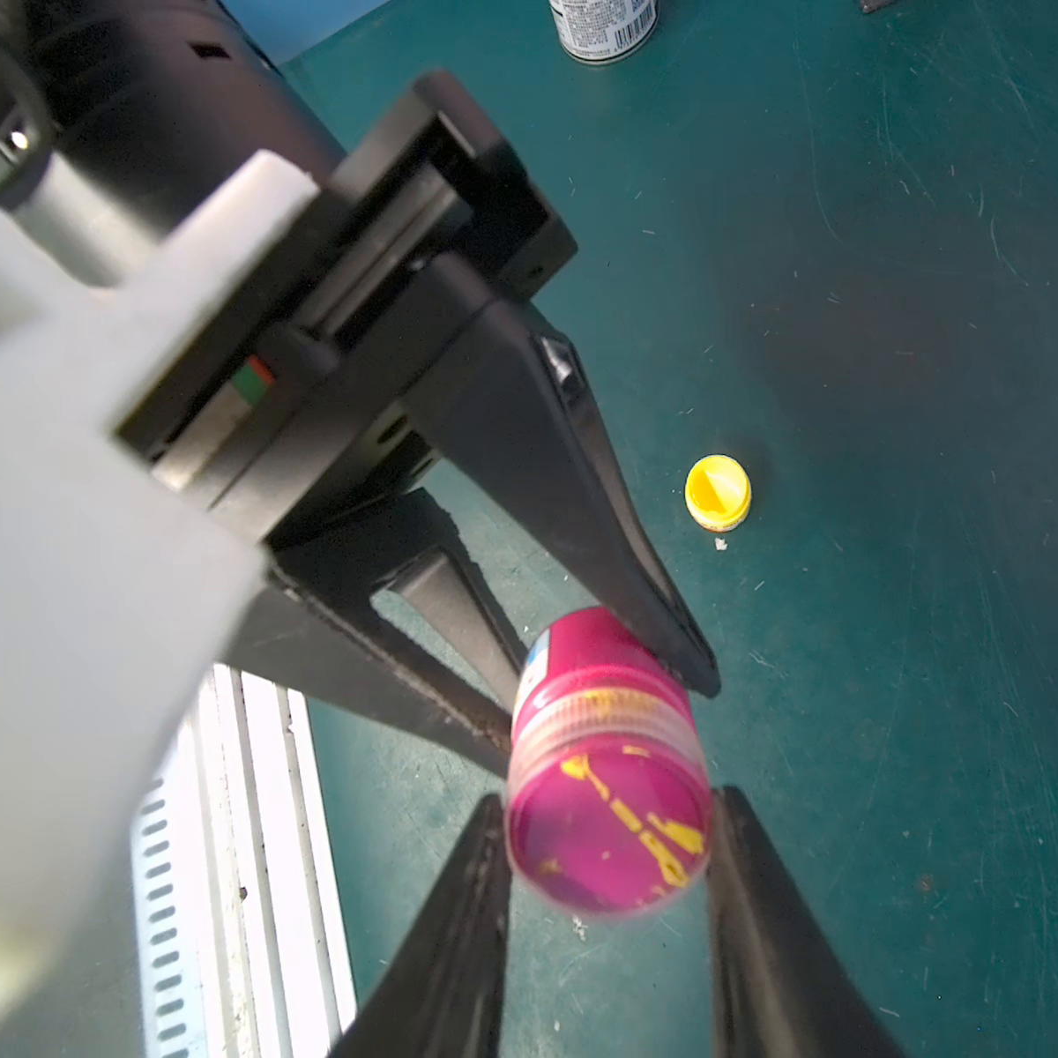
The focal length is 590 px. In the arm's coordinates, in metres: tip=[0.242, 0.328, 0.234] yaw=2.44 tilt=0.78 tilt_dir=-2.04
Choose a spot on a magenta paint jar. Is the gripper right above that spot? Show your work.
Magenta paint jar: pixel (610, 795)
Going straight down, the gripper lands at: (601, 833)
Offset right in the image ~ 0.003 m
Offset up in the image ~ 0.007 m
Image right, in the arm's axes = (cos(yaw), sin(yaw)) = (cos(2.44), sin(2.44)) = (-0.764, 0.645)
Image up, in the arm's axes = (-sin(yaw), cos(yaw)) = (-0.645, -0.764)
Move = offset right * image right + offset up * image up = 0.003 * (-0.764, 0.645) + 0.007 * (-0.645, -0.764) = (-0.007, -0.003) m
Target = tip + move = (0.242, 0.328) + (-0.007, -0.003) = (0.235, 0.325) m
Length of the move = sqrt((-0.007)**2 + (-0.003)**2) = 0.008 m
Lined up (within 0.02 m)? 0.008 < 0.02, so yes
